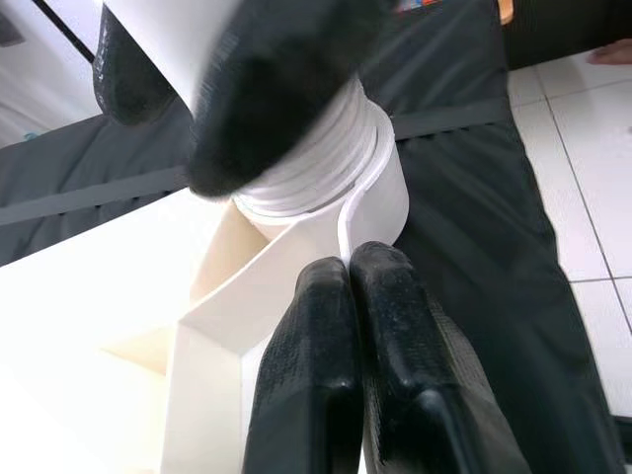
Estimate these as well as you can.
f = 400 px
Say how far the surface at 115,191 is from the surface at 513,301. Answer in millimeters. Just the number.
274
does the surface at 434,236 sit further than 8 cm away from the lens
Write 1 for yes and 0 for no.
1
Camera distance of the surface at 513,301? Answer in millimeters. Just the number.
158
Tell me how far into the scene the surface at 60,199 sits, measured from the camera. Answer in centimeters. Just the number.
33.0
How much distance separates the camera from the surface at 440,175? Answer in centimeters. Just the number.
20.3
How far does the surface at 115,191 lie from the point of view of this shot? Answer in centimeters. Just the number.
29.9
